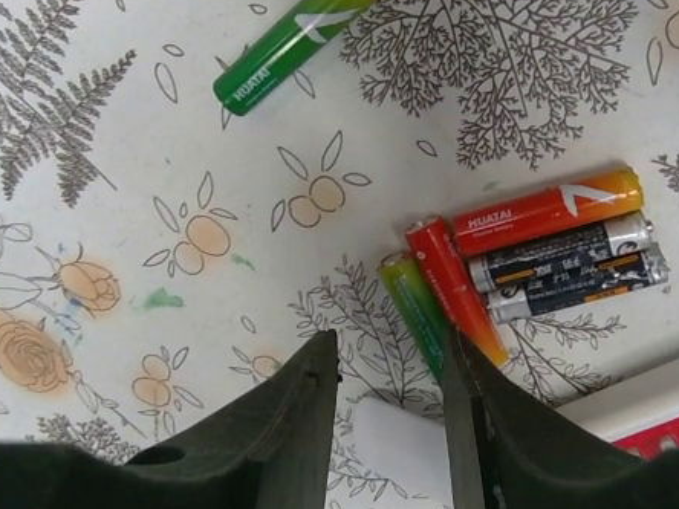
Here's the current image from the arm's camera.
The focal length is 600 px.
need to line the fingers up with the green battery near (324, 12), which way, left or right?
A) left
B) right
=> A) left
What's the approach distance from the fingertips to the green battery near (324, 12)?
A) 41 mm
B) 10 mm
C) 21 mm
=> A) 41 mm
